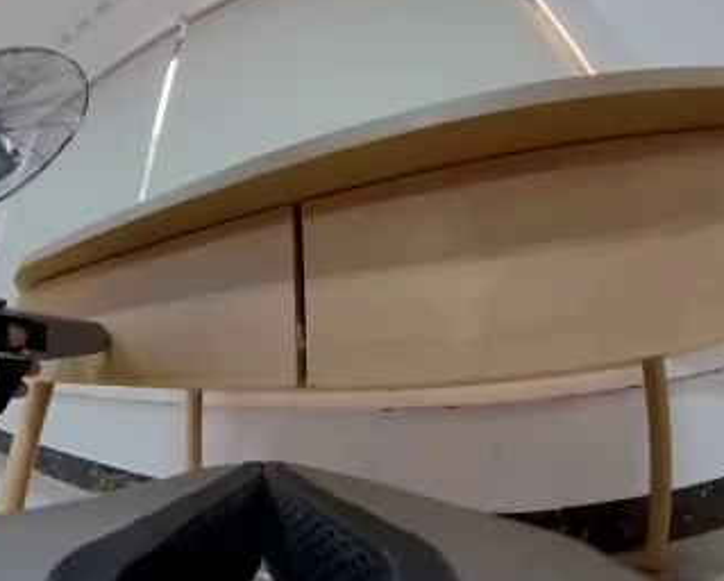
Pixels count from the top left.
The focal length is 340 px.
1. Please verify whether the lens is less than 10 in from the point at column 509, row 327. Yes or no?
Yes.
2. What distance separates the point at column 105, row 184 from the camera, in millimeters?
Depth: 1345 mm.
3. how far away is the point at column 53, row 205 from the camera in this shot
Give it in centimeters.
145.1 cm, roughly.
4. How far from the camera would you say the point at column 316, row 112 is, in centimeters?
About 114.0 cm from the camera.
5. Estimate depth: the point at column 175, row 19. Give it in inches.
About 63.1 in.
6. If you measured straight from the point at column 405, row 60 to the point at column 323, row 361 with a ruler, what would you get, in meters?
1.284 m
